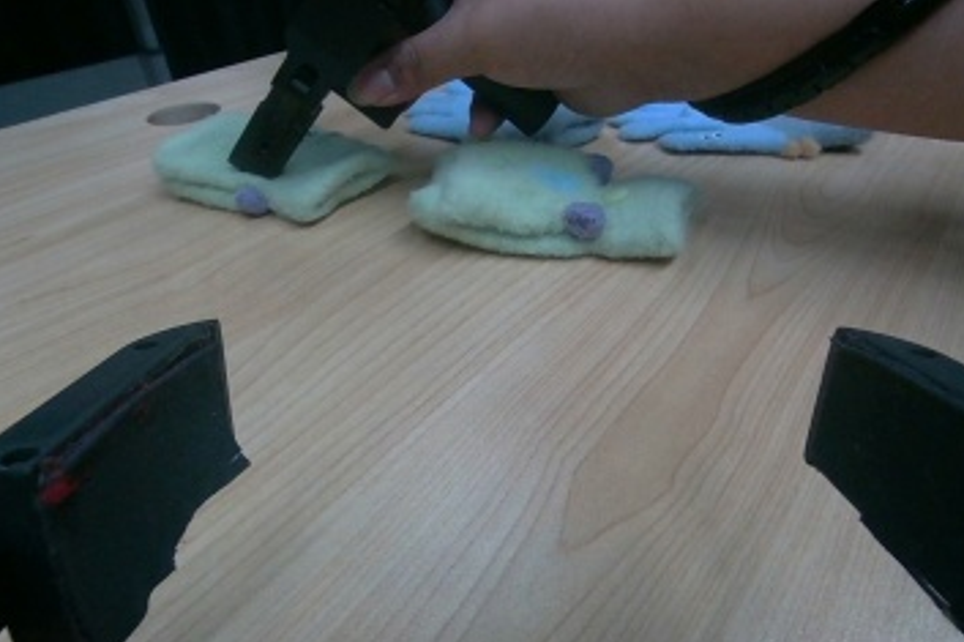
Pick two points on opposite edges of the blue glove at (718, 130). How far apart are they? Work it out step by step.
Actual size ≈ 13.5 cm
Endpoints: (610, 125), (866, 137)
Size in pixels = √((866 − 610)² + (137 − 125)²) = 256 px
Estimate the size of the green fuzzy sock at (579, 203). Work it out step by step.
Actual size ≈ 10.8 cm
Endpoints: (420, 189), (686, 213)
Size in pixels = √((686 − 420)² + (213 − 189)²) = 267 px
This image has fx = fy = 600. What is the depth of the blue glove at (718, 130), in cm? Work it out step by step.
Depth = focal length × actual size ÷ size in pixels = 600 × 13.5 ÷ 256 = 31.6 cm
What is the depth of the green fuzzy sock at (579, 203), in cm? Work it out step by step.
Depth = focal length × actual size ÷ size in pixels = 600 × 10.8 ÷ 267 = 24.3 cm
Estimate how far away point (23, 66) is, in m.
1.465
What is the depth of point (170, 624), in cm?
13.0
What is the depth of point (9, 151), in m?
0.372
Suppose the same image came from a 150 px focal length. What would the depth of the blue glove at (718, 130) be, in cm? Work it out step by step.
Depth = focal length × actual size ÷ size in pixels = 150 × 13.5 ÷ 256 = 7.9 cm
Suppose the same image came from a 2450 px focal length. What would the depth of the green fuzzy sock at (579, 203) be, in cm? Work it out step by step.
Depth = focal length × actual size ÷ size in pixels = 2450 × 10.8 ÷ 267 = 99.1 cm
